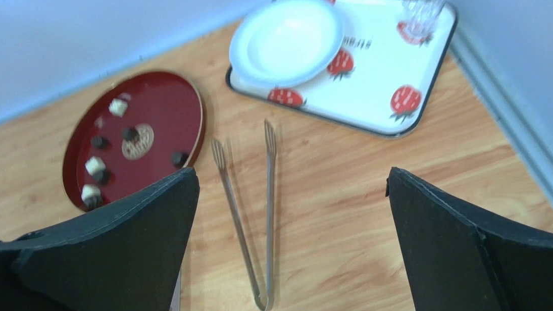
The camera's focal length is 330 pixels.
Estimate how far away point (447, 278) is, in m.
0.091
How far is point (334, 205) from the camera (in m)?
0.461
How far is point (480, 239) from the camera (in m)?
0.074
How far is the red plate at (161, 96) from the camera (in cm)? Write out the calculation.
True size ≈ 29.5 cm
Edge pixels: (62, 168), (201, 101)
Size in pixels = √((201 − 62)² + (168 − 101)²) = 154 px
Depth = focal length × true size ÷ size in pixels = 330 × 29.5 ÷ 154 = 63.2 cm
